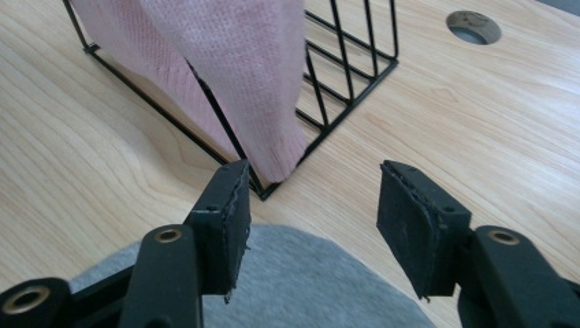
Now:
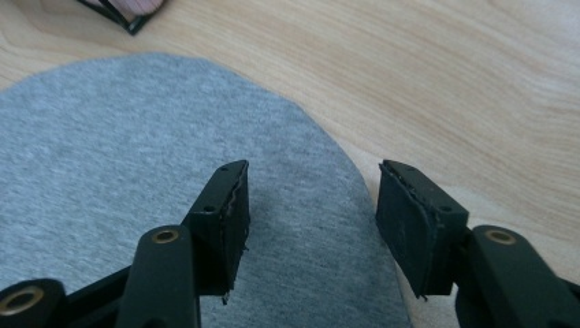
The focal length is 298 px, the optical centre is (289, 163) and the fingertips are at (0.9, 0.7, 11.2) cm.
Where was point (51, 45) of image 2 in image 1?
[187, 195]
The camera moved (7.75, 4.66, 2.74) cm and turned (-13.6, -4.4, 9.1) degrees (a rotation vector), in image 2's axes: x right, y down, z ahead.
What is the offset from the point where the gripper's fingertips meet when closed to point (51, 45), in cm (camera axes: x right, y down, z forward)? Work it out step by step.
Same point in image 1: (187, 195)
Lens distortion: small
Corrected for the turn = (187, 195) rotated by (13.6, 4.4, -9.1) degrees = (213, 138)
Disparity in x = 213 - 51 = 162 px
Pixels from centre = 213 - 289 = -76 px
Depth = (focal length × move right - pixels from centre × move ahead) / disparity = (298 × 7.75 - (-76) × 2.74) / 162 = (2309.5 - (-208.24)) / 162 = 2517.74 / 162 = 15.5 cm
Right of the camera ≈ -12.5 cm
Down from the camera ≈ -6.3 cm
From the fingertips = (right, down, depth) - fingertips = (-12.5, -6.3, 15.5) - (0.9, 0.7, 11.2) = (-13.4, -7.0, 4.3) cm
Between the fingers? no
